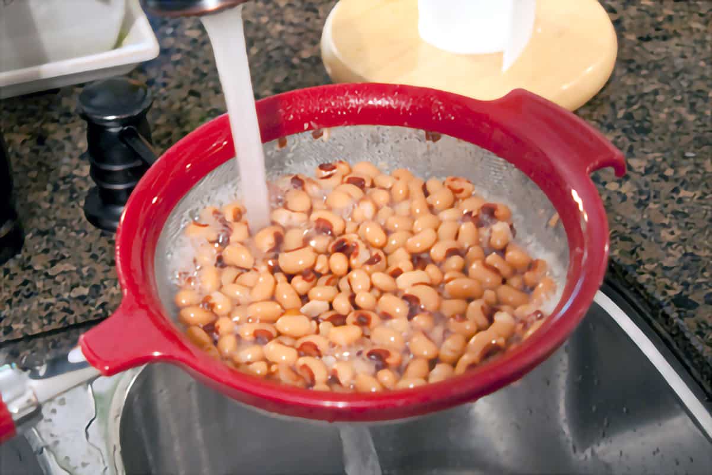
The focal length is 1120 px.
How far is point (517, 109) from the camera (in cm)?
50.0
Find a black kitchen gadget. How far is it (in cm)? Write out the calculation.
Position in the image: (115, 145)
Opposite edges: (108, 229), (120, 77)
Size in the image = sqrt((120 - 108)^2 + (229 - 77)^2) = 152 px
True size ≈ 7.4 cm
Distance from the camera = focal length * true size / size in the image = 1120 * 7.4 / 152 = 54.5 cm
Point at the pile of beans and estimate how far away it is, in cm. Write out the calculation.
Position in the image: (360, 281)
Opposite edges: (175, 295), (548, 278)
Size in the image = sqrt((548 - 175)^2 + (295 - 278)^2) = 373 px
True size ≈ 17.0 cm
Distance from the camera = focal length * true size / size in the image = 1120 * 17.0 / 373 = 51.0 cm
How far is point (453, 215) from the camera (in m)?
0.531
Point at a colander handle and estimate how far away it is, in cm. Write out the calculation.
Position in the image: (558, 132)
Opposite edges: (497, 99), (625, 168)
Size in the image = sqrt((625 - 497)^2 + (168 - 99)^2) = 145 px
True size ≈ 6.4 cm
Distance from the camera = focal length * true size / size in the image = 1120 * 6.4 / 145 = 49.4 cm
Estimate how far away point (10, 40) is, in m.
0.603
